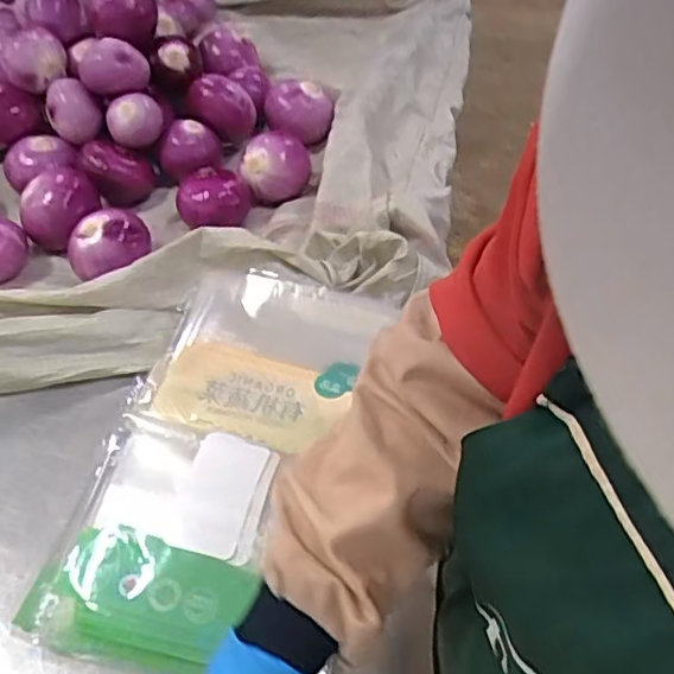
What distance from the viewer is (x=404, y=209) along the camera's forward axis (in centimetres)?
71.6

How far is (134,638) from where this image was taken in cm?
52.3

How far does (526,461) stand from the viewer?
0.317m

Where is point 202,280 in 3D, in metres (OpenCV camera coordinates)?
(-0.137, -0.057, 0.714)

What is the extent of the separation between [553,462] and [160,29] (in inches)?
30.71

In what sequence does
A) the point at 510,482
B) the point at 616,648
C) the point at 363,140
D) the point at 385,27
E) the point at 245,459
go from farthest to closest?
the point at 385,27 > the point at 363,140 > the point at 245,459 > the point at 510,482 > the point at 616,648

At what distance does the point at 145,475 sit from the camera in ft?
1.950

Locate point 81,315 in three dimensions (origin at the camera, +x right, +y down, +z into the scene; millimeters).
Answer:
(-251, -22, 689)

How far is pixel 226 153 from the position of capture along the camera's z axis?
89.6 centimetres

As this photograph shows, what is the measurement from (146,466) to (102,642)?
140mm

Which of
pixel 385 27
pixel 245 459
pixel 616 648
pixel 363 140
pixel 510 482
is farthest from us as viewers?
pixel 385 27

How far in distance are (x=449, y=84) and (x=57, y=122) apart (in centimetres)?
48.2

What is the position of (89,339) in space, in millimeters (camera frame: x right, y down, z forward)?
(-241, 3, 683)

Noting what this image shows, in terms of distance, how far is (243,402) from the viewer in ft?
2.146

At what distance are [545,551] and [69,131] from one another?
2.493 feet

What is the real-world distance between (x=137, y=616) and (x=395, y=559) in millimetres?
247

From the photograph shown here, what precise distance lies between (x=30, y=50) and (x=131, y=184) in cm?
18.2

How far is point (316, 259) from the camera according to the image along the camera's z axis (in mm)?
718

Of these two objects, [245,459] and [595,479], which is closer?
[595,479]

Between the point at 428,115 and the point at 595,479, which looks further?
the point at 428,115

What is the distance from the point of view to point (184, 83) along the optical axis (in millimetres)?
869

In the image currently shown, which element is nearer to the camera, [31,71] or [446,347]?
[446,347]

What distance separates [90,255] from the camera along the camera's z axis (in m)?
0.715
